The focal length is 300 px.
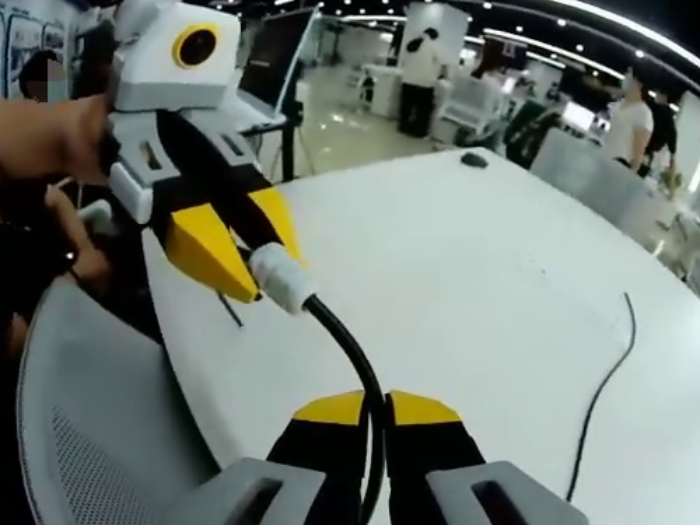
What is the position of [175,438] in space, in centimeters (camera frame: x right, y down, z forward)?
(-18.4, 18.6, 22.9)

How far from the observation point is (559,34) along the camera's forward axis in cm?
340.8

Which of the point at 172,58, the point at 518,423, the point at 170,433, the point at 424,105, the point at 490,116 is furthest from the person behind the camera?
the point at 424,105

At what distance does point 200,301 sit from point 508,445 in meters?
0.429

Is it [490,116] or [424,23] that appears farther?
[424,23]

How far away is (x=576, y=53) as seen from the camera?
3.497m

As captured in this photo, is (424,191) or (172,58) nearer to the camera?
(172,58)

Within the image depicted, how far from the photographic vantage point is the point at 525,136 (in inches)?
83.58

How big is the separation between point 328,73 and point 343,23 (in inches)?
47.43

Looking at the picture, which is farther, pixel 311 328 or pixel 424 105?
pixel 424 105

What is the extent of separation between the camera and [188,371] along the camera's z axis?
0.962ft

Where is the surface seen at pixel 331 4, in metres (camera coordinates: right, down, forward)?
(-0.490, -5.364, 4.448)

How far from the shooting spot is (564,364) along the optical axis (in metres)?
0.335

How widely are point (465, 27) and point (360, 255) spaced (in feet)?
21.019

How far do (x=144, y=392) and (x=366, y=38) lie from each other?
20.194 feet

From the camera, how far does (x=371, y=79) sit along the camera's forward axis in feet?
12.690

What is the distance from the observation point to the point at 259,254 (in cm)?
12.2

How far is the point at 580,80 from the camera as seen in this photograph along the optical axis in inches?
85.89

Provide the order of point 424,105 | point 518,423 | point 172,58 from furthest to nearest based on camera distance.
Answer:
point 424,105
point 518,423
point 172,58

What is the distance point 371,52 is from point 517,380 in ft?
19.627

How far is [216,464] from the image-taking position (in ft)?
0.755

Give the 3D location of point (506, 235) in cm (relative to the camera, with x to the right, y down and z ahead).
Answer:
(33.9, -5.5, 58.0)

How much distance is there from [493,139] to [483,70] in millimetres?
872
